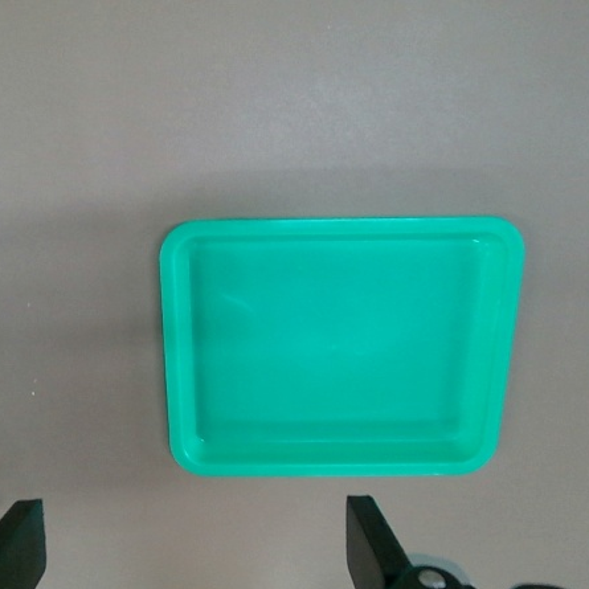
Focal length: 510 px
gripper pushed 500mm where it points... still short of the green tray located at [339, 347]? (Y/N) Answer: N
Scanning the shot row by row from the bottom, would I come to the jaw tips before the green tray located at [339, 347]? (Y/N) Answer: Y
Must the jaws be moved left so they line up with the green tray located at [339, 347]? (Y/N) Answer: N
